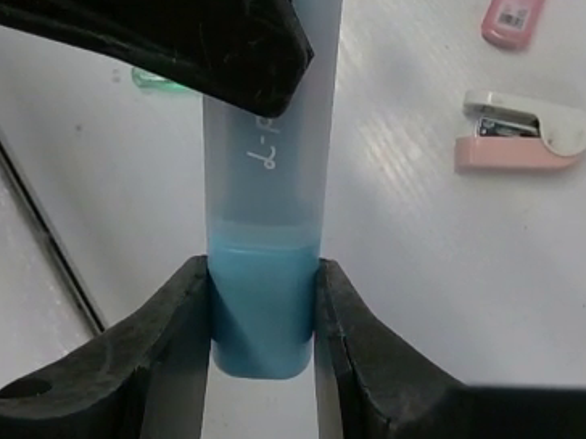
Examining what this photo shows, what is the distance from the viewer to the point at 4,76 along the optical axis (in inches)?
15.73

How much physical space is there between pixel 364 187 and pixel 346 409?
0.30 meters

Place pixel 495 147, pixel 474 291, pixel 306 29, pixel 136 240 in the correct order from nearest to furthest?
pixel 306 29 → pixel 495 147 → pixel 474 291 → pixel 136 240

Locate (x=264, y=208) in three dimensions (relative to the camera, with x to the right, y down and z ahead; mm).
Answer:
(-6, -2, 124)

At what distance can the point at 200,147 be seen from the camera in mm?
377

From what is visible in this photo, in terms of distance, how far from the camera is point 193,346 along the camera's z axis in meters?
0.11

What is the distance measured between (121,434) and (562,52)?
34.4cm

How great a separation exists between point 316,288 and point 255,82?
0.05m

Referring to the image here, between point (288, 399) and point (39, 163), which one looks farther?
point (39, 163)

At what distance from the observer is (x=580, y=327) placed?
1.119ft

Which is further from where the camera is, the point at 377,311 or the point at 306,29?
the point at 377,311

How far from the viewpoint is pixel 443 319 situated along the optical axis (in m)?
0.35

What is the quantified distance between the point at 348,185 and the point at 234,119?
0.25m

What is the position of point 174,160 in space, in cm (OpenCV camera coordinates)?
(-7.1, -3.6, 38.0)

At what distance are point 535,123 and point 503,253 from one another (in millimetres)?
73

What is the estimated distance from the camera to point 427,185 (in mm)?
355

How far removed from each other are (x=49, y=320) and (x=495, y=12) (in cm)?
31.7

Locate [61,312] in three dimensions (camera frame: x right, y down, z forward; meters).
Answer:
(-0.141, 0.057, 0.385)

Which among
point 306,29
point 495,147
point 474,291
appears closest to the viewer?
point 306,29

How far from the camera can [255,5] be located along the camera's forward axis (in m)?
0.09

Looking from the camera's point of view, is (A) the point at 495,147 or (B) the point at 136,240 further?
(B) the point at 136,240

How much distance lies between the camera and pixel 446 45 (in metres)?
0.35

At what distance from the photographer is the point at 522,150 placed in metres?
0.33
